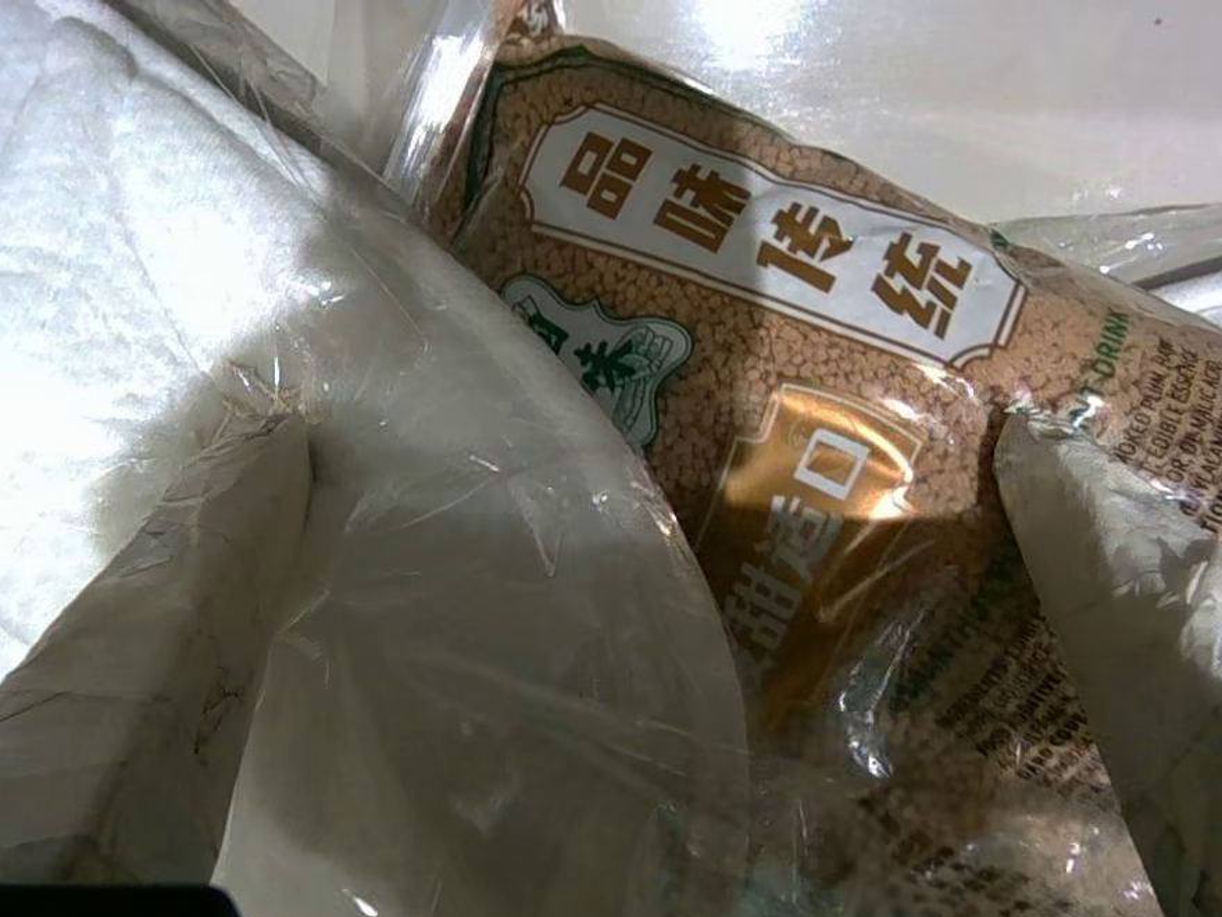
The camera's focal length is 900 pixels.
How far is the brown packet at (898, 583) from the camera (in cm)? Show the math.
Real size ≈ 9.8 cm
Endpoints: (793, 813), (1047, 259)
Size in the image = √((1047 - 793)² + (813 - 259)²) = 609 px
Depth = focal length · real size / size in the image = 900 · 9.8 / 609 = 14.5 cm
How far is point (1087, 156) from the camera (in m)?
0.170
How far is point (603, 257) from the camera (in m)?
0.150
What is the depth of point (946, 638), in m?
0.140
